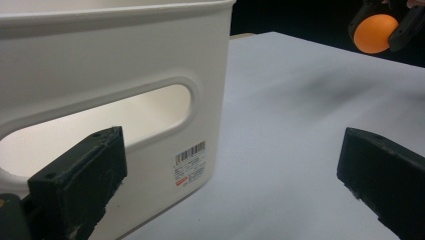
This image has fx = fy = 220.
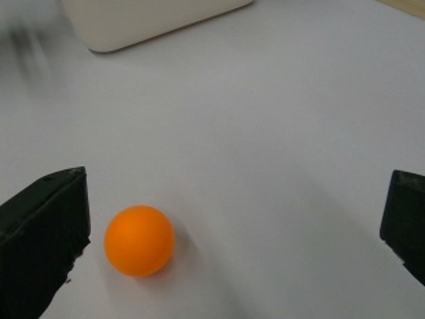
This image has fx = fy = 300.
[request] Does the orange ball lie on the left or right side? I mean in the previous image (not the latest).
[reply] right
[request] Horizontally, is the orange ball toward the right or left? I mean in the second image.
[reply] left
